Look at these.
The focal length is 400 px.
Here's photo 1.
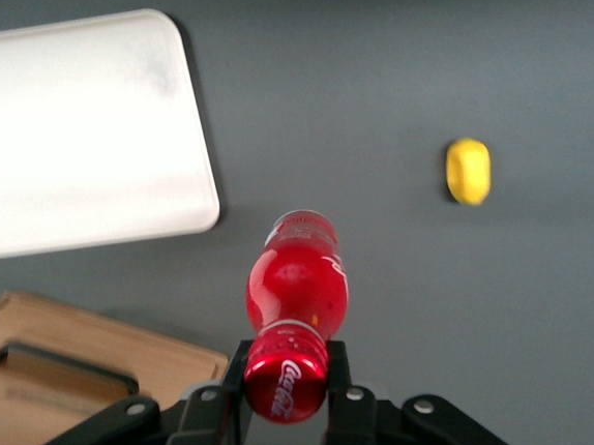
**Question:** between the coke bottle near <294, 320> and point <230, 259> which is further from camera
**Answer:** Point <230, 259>

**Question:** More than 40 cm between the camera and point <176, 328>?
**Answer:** Yes

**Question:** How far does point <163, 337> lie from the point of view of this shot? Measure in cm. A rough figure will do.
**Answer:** 60 cm

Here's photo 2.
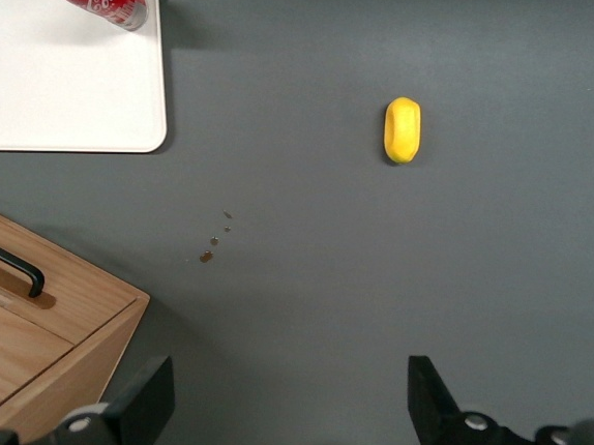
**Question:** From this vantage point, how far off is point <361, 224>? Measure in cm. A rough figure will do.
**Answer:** 57 cm

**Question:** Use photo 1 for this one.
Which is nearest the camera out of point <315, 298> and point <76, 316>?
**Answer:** Point <315, 298>

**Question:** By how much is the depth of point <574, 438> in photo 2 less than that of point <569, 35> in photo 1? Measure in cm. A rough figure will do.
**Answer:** 36 cm

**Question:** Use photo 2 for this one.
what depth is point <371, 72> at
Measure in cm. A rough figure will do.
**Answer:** 52 cm

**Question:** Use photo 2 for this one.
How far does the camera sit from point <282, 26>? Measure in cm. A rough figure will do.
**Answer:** 52 cm

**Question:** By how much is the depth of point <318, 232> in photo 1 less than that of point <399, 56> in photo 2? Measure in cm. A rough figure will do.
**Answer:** 30 cm

